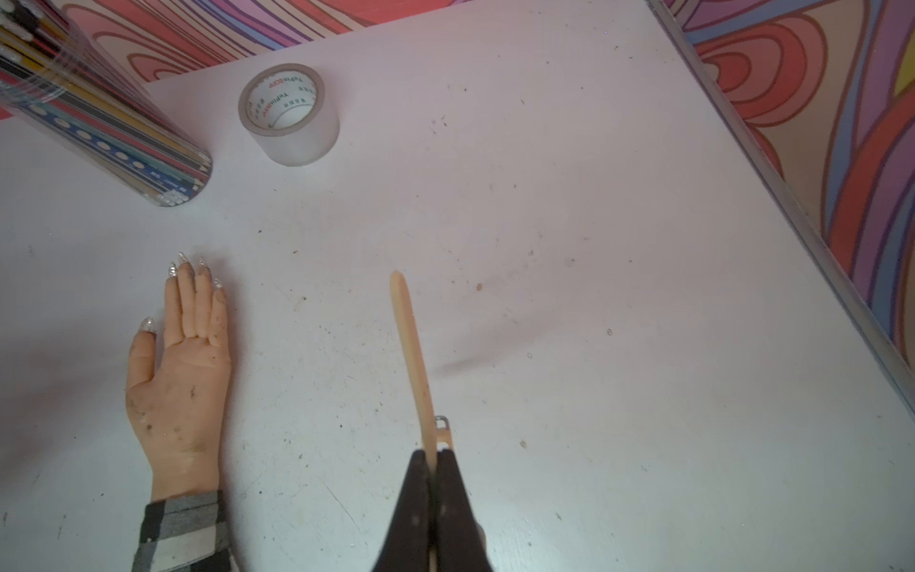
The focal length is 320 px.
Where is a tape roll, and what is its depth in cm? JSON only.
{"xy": [287, 112], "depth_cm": 38.8}
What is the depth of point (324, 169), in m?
0.375
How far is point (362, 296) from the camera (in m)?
0.326
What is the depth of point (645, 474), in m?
0.267
